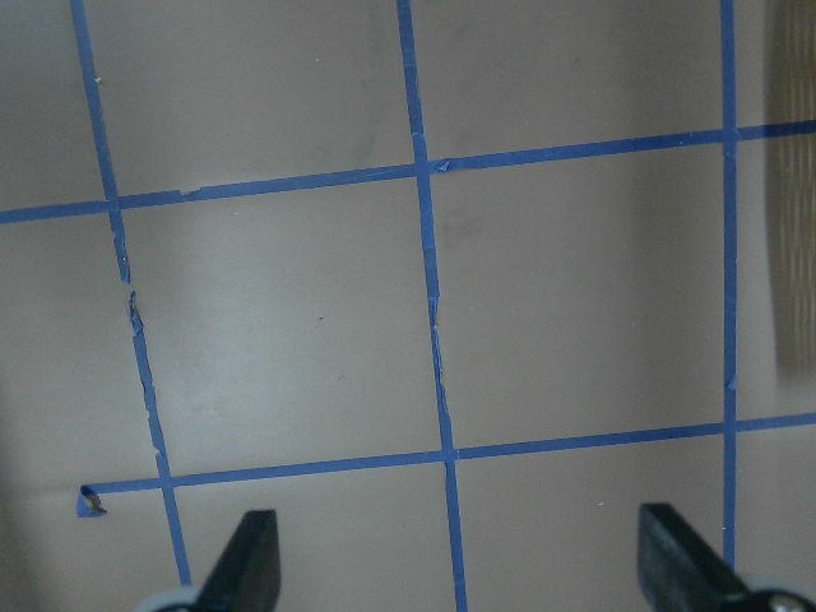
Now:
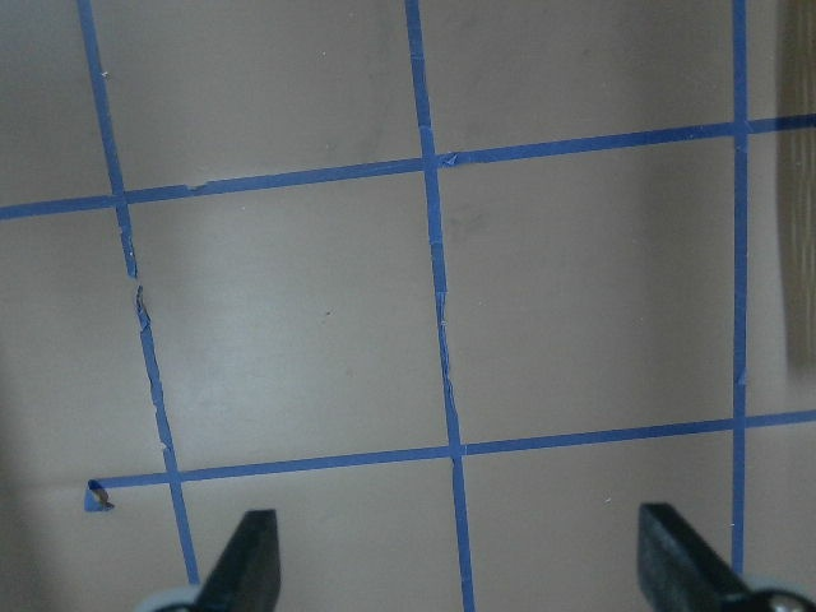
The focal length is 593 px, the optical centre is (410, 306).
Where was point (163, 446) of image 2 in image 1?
[156, 451]
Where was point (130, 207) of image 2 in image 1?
[124, 212]
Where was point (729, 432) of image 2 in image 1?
[720, 436]
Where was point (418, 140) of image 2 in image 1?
[411, 147]
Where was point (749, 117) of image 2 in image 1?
[737, 125]
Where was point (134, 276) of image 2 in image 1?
[127, 281]
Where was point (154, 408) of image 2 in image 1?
[147, 413]
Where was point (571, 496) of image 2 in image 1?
[564, 500]
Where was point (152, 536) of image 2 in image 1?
[144, 541]
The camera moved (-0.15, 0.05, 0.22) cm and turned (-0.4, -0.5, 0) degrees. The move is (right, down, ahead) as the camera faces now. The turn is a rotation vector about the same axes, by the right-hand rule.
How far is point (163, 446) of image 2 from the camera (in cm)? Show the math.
Match in image 1: (156, 451)
Lens distortion: small
With the camera's turn undone = (156, 451) rotated by (0.4, 0.5, 0) degrees = (163, 446)
Shift in x = 163 - 163 = 0 px, too small to triangulate
Depth by eye: about 50.9 cm
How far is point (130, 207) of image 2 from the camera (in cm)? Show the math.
Match in image 1: (124, 212)
Lens distortion: small
With the camera's turn undone = (124, 212) rotated by (0.4, 0.5, 0) degrees = (130, 208)
Shift in y = 208 - 207 = 1 px, too small to triangulate
Depth by eye: about 46.7 cm
